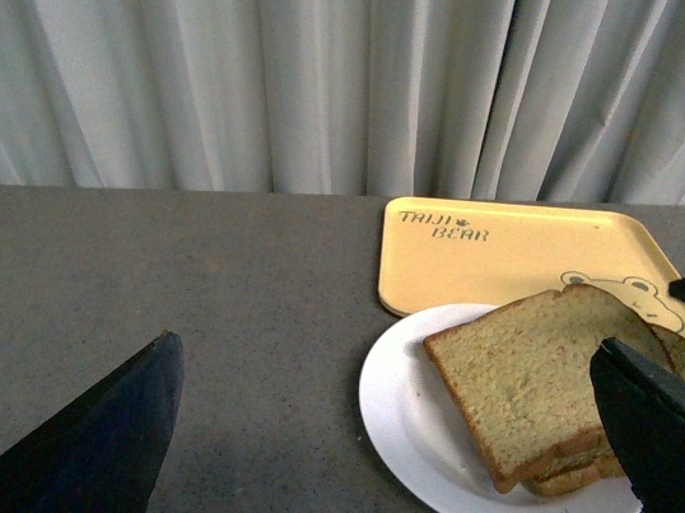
forward gripper travel left to the plate @ x=413, y=421 (mm): 175
the plate @ x=413, y=421 left/right from fingers (mm): right 45
Image-frame vertical shift to point the gripper at the plate @ x=413, y=421: down
